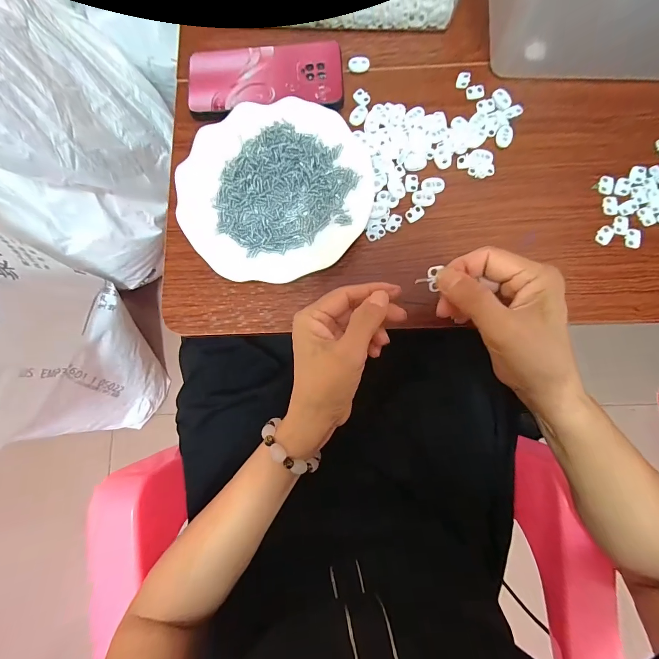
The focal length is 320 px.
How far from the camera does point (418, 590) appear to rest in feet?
1.136

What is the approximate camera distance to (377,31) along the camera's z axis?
366 millimetres

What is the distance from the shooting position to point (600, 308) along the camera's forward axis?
0.307 m

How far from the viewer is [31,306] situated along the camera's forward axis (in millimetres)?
496

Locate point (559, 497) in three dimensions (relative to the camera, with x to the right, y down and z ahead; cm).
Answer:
(21.5, 15.7, 30.3)

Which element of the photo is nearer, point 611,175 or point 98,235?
point 611,175

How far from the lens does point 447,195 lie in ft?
1.063

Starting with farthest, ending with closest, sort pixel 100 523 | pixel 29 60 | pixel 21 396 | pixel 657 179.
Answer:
pixel 21 396 > pixel 29 60 > pixel 100 523 > pixel 657 179

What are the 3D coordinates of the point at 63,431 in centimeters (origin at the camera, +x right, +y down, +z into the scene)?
(-53.2, 20.5, 64.7)

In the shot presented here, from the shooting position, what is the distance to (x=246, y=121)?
328mm

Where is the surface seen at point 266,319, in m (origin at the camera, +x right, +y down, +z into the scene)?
(-0.061, -0.009, 0.314)

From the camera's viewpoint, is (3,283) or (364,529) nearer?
(364,529)

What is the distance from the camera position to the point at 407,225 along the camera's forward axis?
0.324 m

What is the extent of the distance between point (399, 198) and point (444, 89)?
0.139 metres

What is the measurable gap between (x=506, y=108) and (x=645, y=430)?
908mm

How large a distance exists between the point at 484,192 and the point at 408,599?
1.406ft

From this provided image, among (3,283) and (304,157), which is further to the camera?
(3,283)

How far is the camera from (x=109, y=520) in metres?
0.378

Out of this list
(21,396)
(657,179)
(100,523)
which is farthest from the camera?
(21,396)

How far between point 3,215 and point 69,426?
40.8 cm

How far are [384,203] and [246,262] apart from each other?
148mm

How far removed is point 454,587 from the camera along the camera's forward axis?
0.339m

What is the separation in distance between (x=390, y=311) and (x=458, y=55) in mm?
312
